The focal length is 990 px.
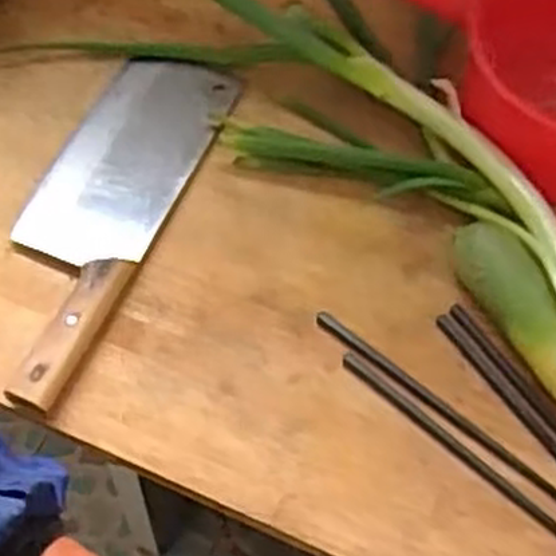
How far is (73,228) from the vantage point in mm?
688

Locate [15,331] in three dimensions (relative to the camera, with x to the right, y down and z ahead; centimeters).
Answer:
(-17.3, 3.5, 64.7)

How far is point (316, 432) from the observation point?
2.033 ft

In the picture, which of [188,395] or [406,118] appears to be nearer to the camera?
[188,395]

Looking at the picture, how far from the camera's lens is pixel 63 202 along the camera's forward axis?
2.279 ft

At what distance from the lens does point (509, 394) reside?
63.7 cm

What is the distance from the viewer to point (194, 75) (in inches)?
29.69

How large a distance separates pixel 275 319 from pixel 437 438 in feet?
0.426

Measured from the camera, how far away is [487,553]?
58.8 centimetres

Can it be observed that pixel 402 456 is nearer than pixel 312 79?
Yes

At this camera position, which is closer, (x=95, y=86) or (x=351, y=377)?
(x=351, y=377)

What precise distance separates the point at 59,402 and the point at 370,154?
268 millimetres

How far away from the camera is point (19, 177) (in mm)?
708

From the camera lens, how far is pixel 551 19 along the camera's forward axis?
29.03 inches

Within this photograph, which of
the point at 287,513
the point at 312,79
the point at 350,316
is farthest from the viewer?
the point at 312,79

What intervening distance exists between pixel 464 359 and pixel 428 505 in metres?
0.102

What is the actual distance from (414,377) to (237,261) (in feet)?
0.466

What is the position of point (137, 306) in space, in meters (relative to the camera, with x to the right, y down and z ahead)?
(-0.094, 0.019, 0.664)

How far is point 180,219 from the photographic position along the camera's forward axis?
69.9cm

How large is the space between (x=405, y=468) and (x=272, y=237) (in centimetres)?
18.5

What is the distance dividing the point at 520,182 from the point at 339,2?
226 millimetres

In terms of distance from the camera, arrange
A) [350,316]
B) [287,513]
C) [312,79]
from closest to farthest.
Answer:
[287,513]
[350,316]
[312,79]

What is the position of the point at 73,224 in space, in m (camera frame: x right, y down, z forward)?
(-0.142, -0.037, 0.690)
